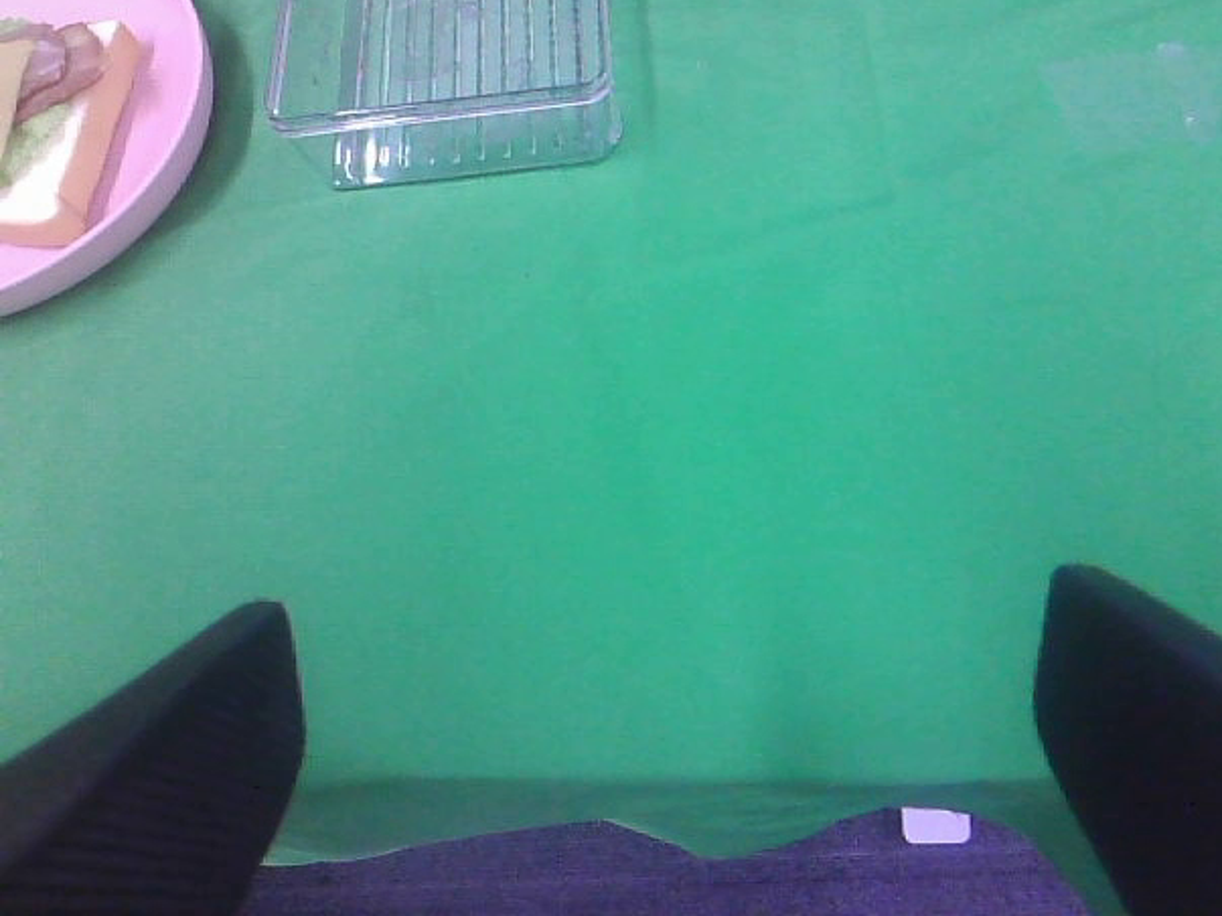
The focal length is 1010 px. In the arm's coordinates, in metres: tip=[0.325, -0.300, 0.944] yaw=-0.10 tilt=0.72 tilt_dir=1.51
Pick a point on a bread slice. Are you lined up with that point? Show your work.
Bread slice: pixel (47, 201)
Spot straight below the gripper: (654, 728)
Error right in the image ≈ -0.238 m
Error up in the image ≈ 0.201 m
Image right, in the arm's axes = (cos(yaw), sin(yaw)) = (cos(-0.10), sin(-0.10)) = (0.995, -0.100)
Image up, in the arm's axes = (-sin(yaw), cos(yaw)) = (0.100, 0.995)
Move = error right × image right + error up × image up = -0.238 × (0.995, -0.100) + 0.201 × (0.100, 0.995) = (-0.217, 0.224) m
New position = tip + move = (0.325, -0.300) + (-0.217, 0.224) = (0.108, -0.076) m
Length of the move = √((-0.217)² + 0.224²) = 0.312 m
Lined up (within 0.02 m)? 0.312 ≥ 0.02, so no
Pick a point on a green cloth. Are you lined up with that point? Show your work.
Green cloth: pixel (659, 479)
Spot straight below the gripper: (654, 728)
Error right in the image ≈ 0.003 m
Error up in the image ≈ 0.083 m
Image right, in the arm's axes = (cos(yaw), sin(yaw)) = (cos(-0.10), sin(-0.10)) = (0.995, -0.100)
Image up, in the arm's axes = (-sin(yaw), cos(yaw)) = (0.100, 0.995)
Move = error right × image right + error up × image up = 0.003 × (0.995, -0.100) + 0.083 × (0.100, 0.995) = (0.011, 0.082) m
New position = tip + move = (0.325, -0.300) + (0.011, 0.082) = (0.336, -0.218) m
Length of the move = √(0.011² + 0.082²) = 0.083 m
Lined up (within 0.02 m)? 0.083 ≥ 0.02, so no
